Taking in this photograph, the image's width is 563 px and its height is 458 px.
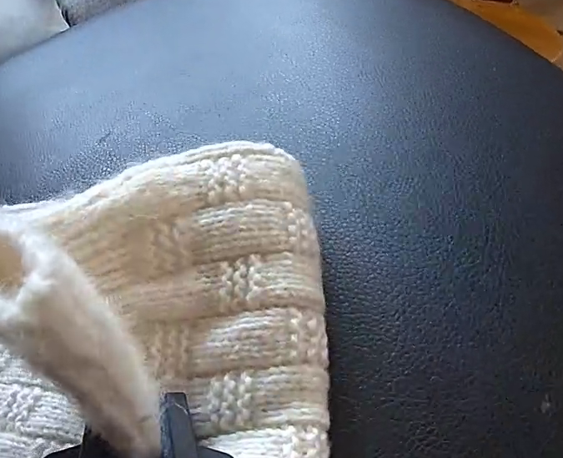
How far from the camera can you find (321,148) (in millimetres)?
190

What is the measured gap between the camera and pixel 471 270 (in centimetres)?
14.5

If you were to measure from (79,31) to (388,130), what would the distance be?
0.762ft

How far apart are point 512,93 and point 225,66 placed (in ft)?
0.440

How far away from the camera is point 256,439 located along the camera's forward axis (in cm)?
10.7

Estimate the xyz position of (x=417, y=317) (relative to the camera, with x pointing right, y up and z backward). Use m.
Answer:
(0.039, -0.023, -0.139)

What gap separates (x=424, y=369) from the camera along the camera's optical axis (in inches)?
5.05

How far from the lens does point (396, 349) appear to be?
133 mm

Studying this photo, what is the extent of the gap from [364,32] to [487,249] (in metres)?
0.137

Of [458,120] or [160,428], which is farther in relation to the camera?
[458,120]

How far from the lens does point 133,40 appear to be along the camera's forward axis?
28.3 centimetres

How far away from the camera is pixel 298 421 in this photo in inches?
4.39

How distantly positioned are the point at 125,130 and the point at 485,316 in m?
0.167

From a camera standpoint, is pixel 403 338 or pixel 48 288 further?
pixel 403 338

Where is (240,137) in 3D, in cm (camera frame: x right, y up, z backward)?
(-1.5, 3.6, -20.2)

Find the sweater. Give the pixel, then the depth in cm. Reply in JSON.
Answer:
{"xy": [214, 271], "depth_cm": 12.8}

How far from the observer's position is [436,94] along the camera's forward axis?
0.657 feet

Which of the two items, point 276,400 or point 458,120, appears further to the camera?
point 458,120

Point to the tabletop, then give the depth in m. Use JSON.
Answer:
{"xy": [521, 230], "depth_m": 0.151}
